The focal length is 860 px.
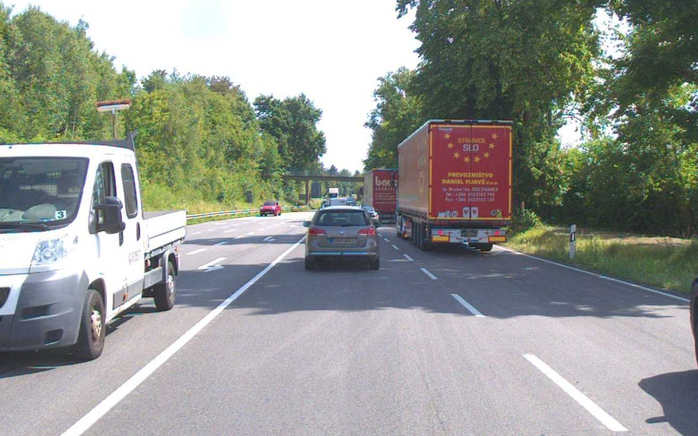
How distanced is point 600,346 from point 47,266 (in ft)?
19.2

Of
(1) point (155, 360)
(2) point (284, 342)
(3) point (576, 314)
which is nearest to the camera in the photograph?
(1) point (155, 360)

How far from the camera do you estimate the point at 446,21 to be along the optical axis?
46.7m

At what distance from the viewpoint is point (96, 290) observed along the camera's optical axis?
28.1ft

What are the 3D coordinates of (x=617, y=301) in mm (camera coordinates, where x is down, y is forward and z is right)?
(1285, 13870, 4356)

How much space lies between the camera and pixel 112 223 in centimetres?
884

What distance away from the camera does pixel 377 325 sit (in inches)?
431

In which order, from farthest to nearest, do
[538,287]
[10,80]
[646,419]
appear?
[10,80], [538,287], [646,419]

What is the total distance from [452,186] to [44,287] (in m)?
18.8

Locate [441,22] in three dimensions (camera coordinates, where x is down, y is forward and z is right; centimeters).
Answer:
(-1023, 4676, 506)

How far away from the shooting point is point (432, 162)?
2572 cm

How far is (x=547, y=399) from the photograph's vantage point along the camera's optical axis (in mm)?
6879

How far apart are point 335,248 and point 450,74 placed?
25445 millimetres

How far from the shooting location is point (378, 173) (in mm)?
63654

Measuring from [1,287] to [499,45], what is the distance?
115 ft

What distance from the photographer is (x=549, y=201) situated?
42.8m

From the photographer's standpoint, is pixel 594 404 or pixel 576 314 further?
pixel 576 314

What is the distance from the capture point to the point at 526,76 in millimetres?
40356

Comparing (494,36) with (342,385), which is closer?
(342,385)

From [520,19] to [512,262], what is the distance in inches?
854

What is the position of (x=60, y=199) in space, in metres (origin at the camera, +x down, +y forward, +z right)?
(-0.19, 9.06, -3.01)

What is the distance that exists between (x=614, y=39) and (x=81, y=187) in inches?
1287
